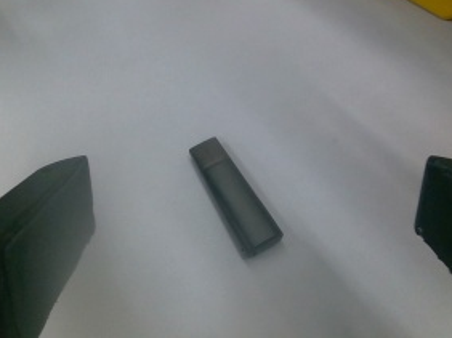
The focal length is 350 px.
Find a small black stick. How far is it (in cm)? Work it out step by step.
Position in the image: (236, 196)
Edges: (216, 205), (250, 187)
Size in the image = √((250 − 216)² + (205 − 187)²) = 38 px
True size ≈ 1.8 cm
Distance = focal length × true size / size in the image = 350 × 1.8 / 38 = 16.6 cm
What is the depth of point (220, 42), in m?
0.230
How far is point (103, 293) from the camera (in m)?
0.148
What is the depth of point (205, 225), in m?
0.160
